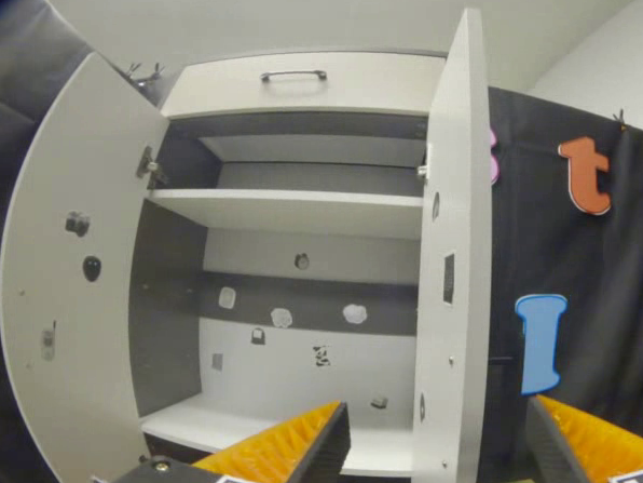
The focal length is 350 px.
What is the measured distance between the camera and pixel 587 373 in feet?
2.084

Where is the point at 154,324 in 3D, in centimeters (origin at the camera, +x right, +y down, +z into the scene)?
(-31.9, 16.0, 57.6)

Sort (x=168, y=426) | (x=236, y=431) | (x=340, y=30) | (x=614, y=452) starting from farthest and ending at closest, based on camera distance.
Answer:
(x=340, y=30) → (x=236, y=431) → (x=168, y=426) → (x=614, y=452)

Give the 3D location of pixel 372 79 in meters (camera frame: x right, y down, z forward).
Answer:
(0.063, -0.294, 0.498)

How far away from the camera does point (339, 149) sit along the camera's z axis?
0.665 metres

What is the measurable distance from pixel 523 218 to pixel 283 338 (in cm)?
65.6

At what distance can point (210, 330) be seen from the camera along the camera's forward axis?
0.737 meters

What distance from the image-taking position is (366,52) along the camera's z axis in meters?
0.523

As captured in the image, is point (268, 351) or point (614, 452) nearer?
point (614, 452)

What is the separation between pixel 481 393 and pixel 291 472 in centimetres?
14.1

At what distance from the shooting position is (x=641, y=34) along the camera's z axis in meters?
0.860

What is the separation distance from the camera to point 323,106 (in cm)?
49.6

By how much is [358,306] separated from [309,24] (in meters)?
2.047

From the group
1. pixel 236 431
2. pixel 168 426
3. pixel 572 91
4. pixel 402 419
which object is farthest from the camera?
pixel 572 91

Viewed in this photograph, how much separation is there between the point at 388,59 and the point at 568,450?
612 millimetres

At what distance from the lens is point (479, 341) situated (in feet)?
0.592

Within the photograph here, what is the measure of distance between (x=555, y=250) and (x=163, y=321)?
0.911 metres

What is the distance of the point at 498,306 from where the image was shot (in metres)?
0.718

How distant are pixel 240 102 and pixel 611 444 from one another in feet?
2.022

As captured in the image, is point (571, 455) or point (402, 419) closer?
point (571, 455)

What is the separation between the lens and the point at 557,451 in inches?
2.92

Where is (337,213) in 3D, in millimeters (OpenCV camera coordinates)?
(23, -49, 537)

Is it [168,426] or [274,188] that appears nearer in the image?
[168,426]
